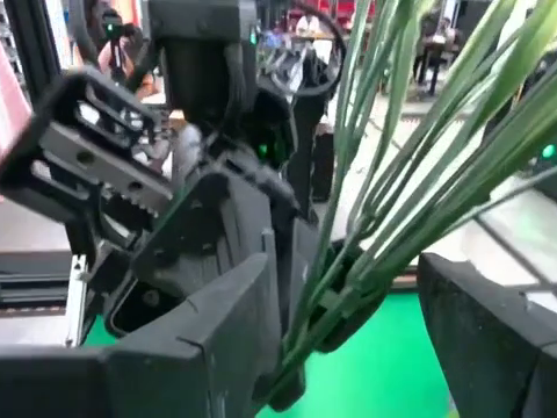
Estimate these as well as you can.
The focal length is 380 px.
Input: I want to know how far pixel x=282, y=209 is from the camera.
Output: 17.2cm
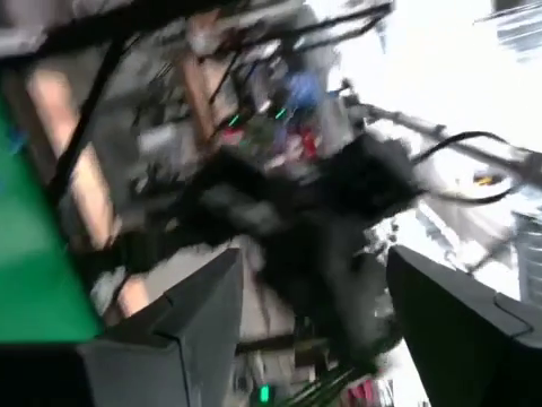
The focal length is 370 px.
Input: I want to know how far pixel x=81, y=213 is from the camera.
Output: 69.7cm
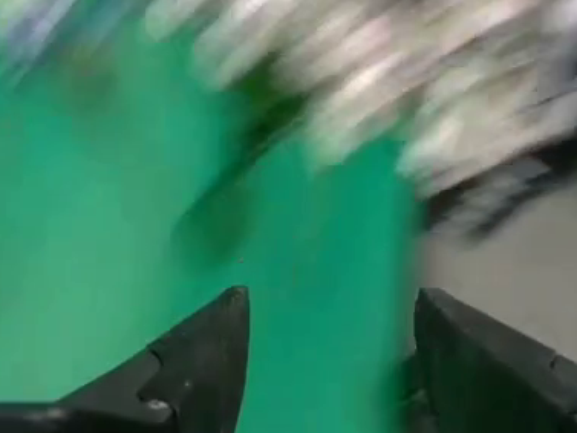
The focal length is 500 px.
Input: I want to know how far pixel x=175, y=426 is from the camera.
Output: 6.2cm
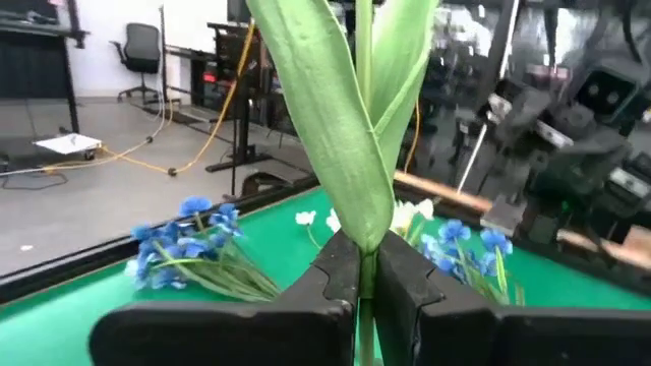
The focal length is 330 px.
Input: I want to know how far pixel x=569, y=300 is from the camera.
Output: 39.8cm
